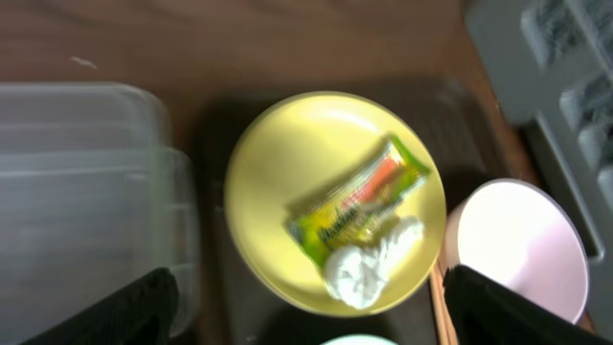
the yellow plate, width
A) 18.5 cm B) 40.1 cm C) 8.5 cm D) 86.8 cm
A) 18.5 cm
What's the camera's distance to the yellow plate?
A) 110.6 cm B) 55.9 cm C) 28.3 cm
C) 28.3 cm
